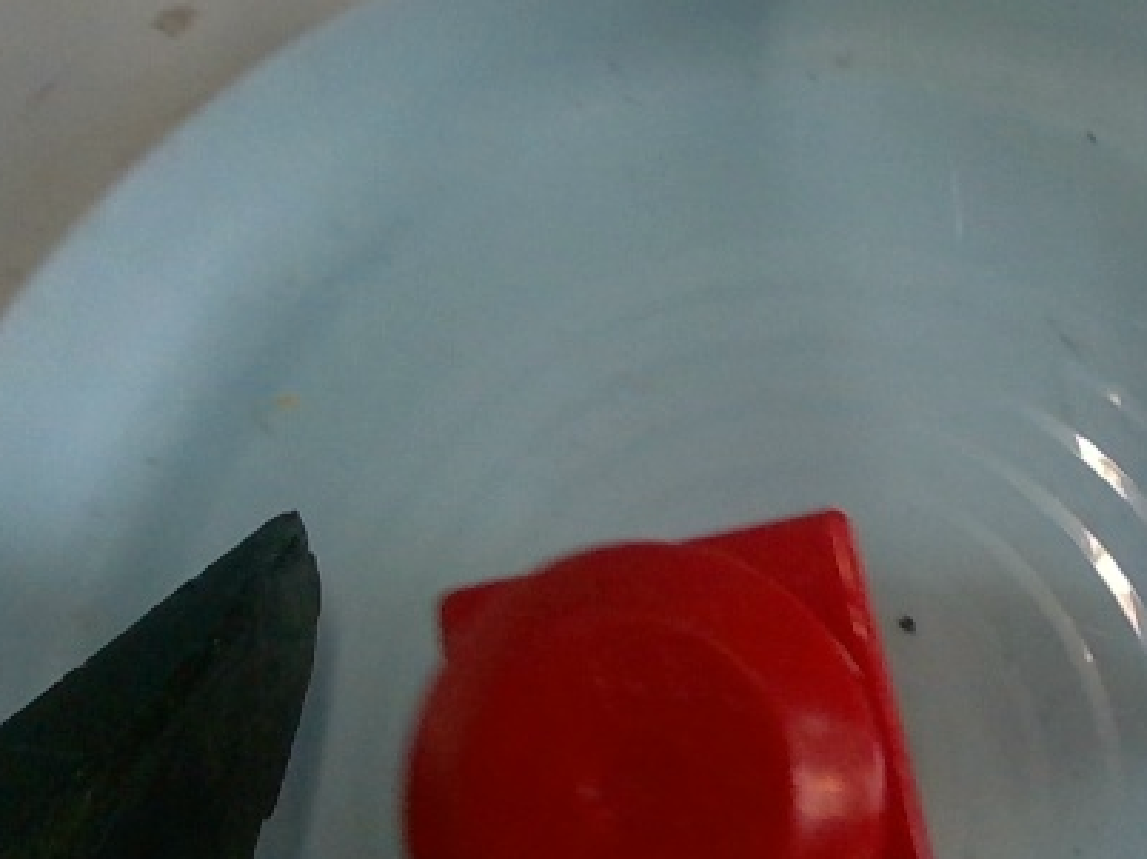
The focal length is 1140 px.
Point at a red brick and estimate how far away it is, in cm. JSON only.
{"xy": [666, 746], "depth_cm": 6.8}
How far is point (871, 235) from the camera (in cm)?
12.8
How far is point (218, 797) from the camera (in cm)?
8.0
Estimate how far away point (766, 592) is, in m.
0.076
